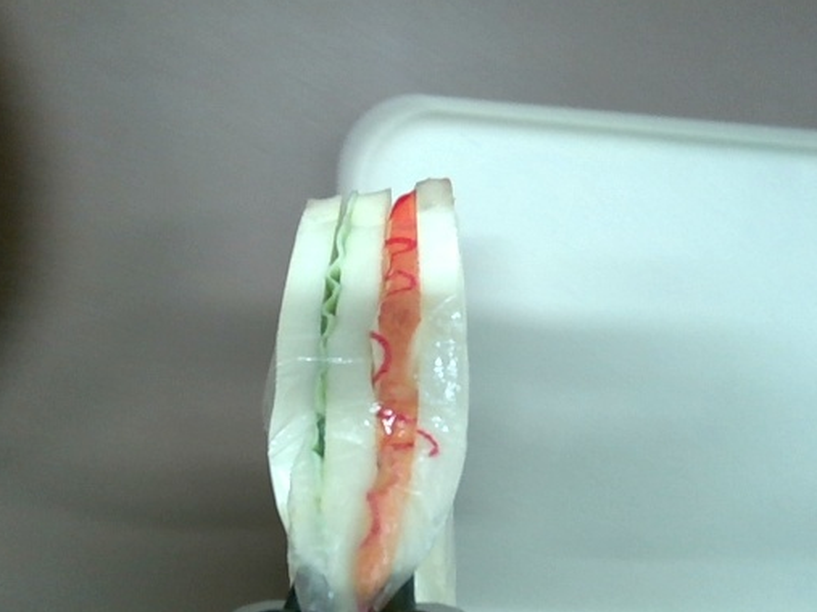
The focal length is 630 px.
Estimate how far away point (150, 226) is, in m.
0.283
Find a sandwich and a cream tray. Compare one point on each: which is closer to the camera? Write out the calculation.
Sandwich: at (373, 416), depth ~ 14.7 cm
Cream tray: at (663, 337), depth ~ 30.1 cm
Depths: 14.7 < 30.1
Closer: sandwich
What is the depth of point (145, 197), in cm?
27.9
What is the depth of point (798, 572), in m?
0.340
